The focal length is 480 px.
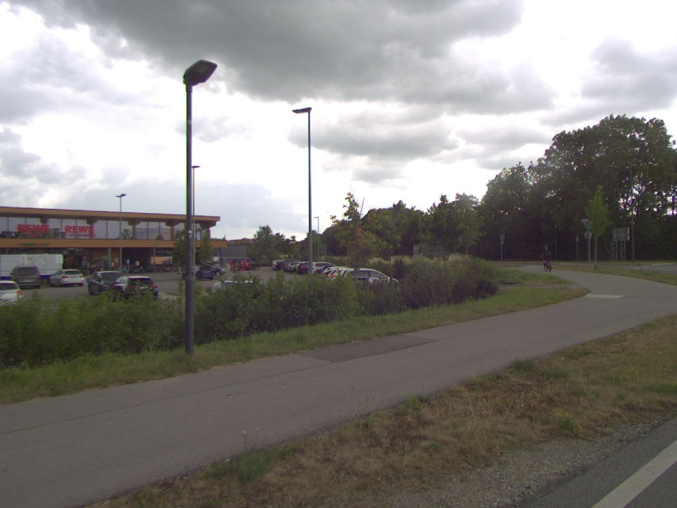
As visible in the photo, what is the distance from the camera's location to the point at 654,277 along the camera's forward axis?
2023 cm

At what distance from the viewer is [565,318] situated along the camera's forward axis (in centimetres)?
971

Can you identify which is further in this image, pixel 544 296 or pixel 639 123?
pixel 639 123

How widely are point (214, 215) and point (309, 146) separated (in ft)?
193

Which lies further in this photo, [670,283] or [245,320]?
[670,283]

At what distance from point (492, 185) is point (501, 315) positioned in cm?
6875

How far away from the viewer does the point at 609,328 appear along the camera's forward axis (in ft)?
27.2

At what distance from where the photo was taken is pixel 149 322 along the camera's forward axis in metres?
10.2

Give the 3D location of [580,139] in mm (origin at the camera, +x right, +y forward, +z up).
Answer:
(29391, 56476, 13334)

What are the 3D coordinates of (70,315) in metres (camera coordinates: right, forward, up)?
(-5.60, 10.39, -1.23)

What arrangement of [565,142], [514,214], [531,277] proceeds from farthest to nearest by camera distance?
[514,214]
[565,142]
[531,277]

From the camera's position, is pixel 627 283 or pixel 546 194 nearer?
pixel 627 283

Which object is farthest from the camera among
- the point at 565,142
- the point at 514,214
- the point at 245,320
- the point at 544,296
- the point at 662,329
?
the point at 514,214

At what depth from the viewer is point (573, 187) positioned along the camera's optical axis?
175 ft

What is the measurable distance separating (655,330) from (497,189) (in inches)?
2825

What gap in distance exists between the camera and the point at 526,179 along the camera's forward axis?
244ft

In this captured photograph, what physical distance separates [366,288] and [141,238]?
180ft

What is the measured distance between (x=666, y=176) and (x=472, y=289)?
170ft

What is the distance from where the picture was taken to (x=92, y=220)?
66.1 metres

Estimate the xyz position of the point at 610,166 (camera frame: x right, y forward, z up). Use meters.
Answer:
(34.27, 58.51, 10.55)

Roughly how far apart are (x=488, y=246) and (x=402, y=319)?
210 feet

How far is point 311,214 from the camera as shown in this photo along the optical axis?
19.8m

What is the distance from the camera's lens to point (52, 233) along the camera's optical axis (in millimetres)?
63666
